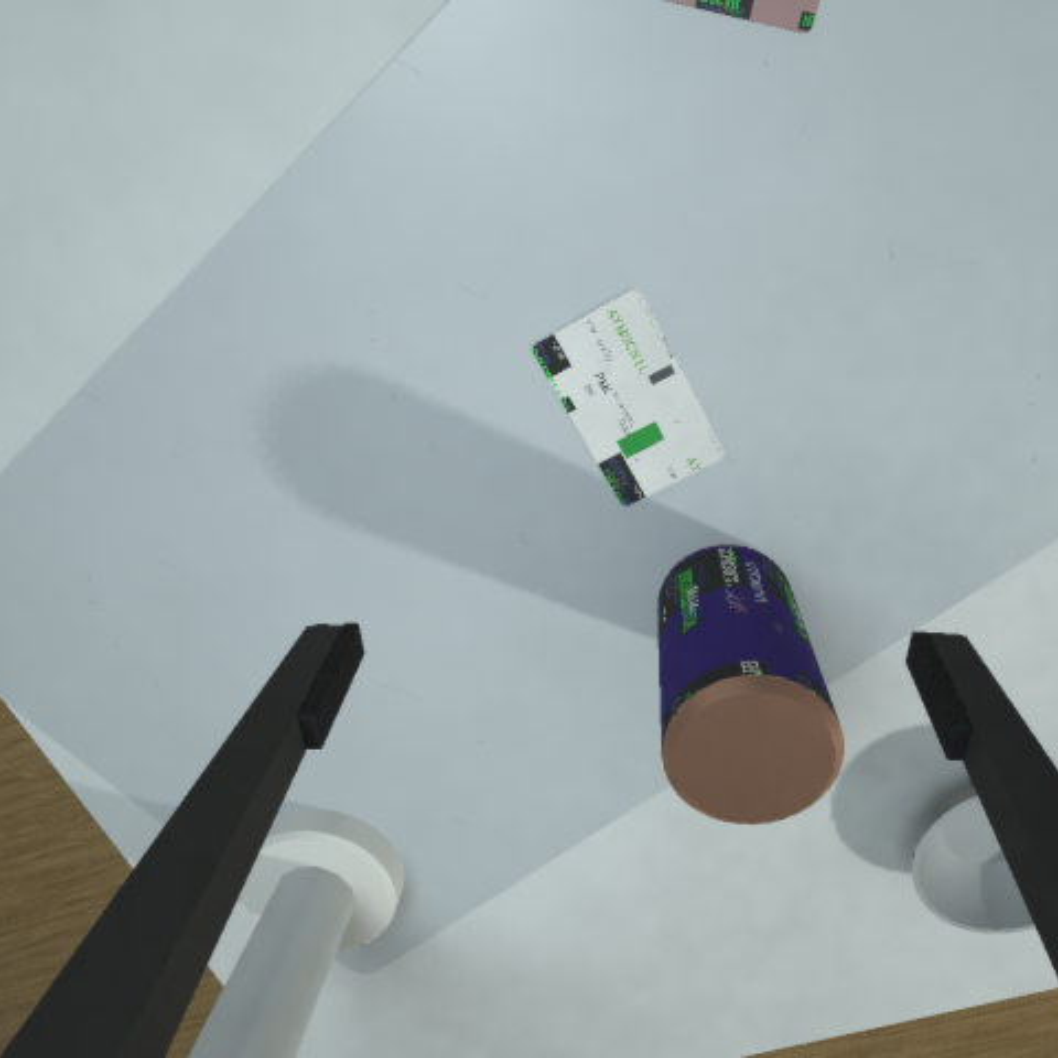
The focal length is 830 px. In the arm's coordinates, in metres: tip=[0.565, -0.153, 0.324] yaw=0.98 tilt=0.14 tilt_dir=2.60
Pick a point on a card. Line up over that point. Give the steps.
Card: at (629, 397)
Spot straight below the gripper: (640, 350)
Error right in the picture ≈ -0.005 m
Error up in the picture ≈ -0.021 m
Picture right, in the arm's axes = (cos(yaw), sin(yaw)) = (cos(0.98), sin(0.98)) = (0.557, 0.830)
Picture up, in the arm's axes = (-sin(yaw), cos(yaw)) = (-0.830, 0.557)
Move = error right × picture right + error up × picture up = -0.005 × (0.557, 0.830) + (-0.021) × (-0.830, 0.557) = (0.015, -0.016) m
Target = tip + move = (0.565, -0.153) + (0.015, -0.016) = (0.580, -0.169) m
Distance to move = √(0.015² + (-0.016)²) = 0.022 m
Lined up before the move (within 0.02 m)? 0.022 ≥ 0.02, so no
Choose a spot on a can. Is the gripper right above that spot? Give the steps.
Can: at (741, 691)
Spot straight below the gripper: (640, 350)
Error right in the picture ≈ 0.037 m
Error up in the picture ≈ -0.095 m
Picture right, in the arm's axes = (cos(yaw), sin(yaw)) = (cos(0.98), sin(0.98)) = (0.557, 0.830)
Picture up, in the arm's axes = (-sin(yaw), cos(yaw)) = (-0.830, 0.557)
Move = error right × picture right + error up × picture up = 0.037 × (0.557, 0.830) + (-0.095) × (-0.830, 0.557) = (0.099, -0.022) m
Target = tip + move = (0.565, -0.153) + (0.099, -0.022) = (0.664, -0.175) m
Distance to move = √(0.099² + (-0.022)²) = 0.101 m
Lined up (within 0.02 m)? 0.101 ≥ 0.02, so no
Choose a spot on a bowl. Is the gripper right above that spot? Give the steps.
Bowl: at (968, 869)
Spot straight below the gripper: (640, 350)
Error right in the picture ≈ 0.188 m
Error up in the picture ≈ -0.287 m
Picture right, in the arm's axes = (cos(yaw), sin(yaw)) = (cos(0.98), sin(0.98)) = (0.557, 0.830)
Picture up, in the arm's axes = (-sin(yaw), cos(yaw)) = (-0.830, 0.557)
Move = error right × picture right + error up × picture up = 0.188 × (0.557, 0.830) + (-0.287) × (-0.830, 0.557) = (0.343, -0.004) m
Target = tip + move = (0.565, -0.153) + (0.343, -0.004) = (0.908, -0.157) m
Distance to move = √(0.343² + (-0.004)²) = 0.343 m
Lined up (within 0.02 m)? 0.343 ≥ 0.02, so no
